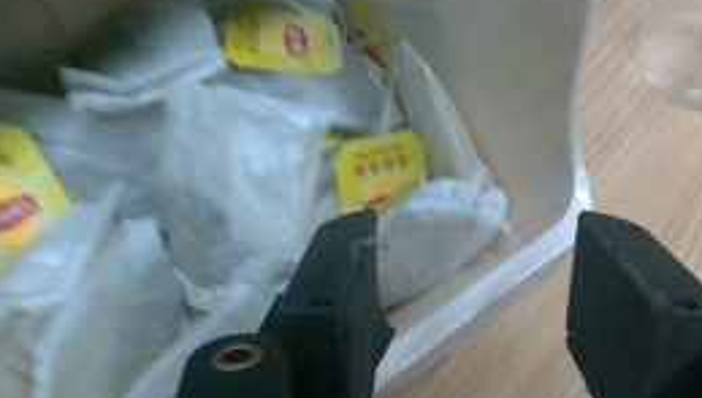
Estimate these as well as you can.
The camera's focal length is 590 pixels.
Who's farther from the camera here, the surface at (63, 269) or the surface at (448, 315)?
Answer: The farther one is the surface at (63, 269).
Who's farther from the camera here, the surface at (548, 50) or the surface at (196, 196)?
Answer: The farther one is the surface at (196, 196).
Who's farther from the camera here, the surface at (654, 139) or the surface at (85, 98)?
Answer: The farther one is the surface at (654, 139).
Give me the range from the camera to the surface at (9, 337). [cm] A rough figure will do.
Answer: Around 13cm.
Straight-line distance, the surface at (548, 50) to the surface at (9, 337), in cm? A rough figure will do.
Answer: Close to 13cm.
